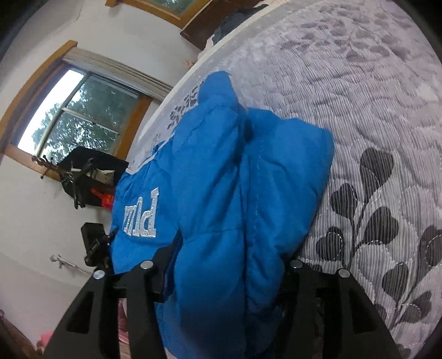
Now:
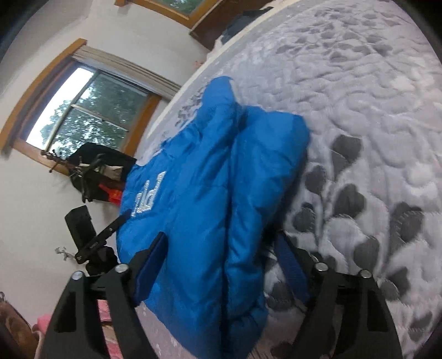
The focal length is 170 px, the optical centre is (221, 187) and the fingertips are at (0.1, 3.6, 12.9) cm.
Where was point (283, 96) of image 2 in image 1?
[295, 97]
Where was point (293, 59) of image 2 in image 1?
[303, 56]
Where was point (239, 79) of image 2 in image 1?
[239, 77]
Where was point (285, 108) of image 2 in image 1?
[300, 112]
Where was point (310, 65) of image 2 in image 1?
[324, 63]
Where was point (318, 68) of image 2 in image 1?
[334, 66]
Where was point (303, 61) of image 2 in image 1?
[315, 58]
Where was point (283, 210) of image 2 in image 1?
[306, 235]
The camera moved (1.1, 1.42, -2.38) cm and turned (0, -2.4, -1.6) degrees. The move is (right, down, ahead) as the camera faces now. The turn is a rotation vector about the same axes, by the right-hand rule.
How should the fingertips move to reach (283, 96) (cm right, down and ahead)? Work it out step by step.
Same point in image 1: (295, 97)
Lens distortion: too large to triangulate
Depth ≈ 14.5 cm
Right of the camera ≈ 6.2 cm
Down from the camera ≈ -9.2 cm
From the fingertips = (right, down, depth) - fingertips = (6.2, -9.2, 14.5) - (0.1, 3.6, 12.9) = (6.1, -12.8, 1.6) cm
Between the fingers? no
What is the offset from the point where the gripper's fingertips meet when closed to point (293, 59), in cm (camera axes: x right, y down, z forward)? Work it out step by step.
Same point in image 1: (303, 56)
Lens distortion: too large to triangulate
Depth ≈ 14.6 cm
Right of the camera ≈ 8.6 cm
Down from the camera ≈ -15.3 cm
From the fingertips = (right, down, depth) - fingertips = (8.6, -15.3, 14.6) - (0.1, 3.6, 12.9) = (8.5, -18.9, 1.7) cm
Between the fingers? no
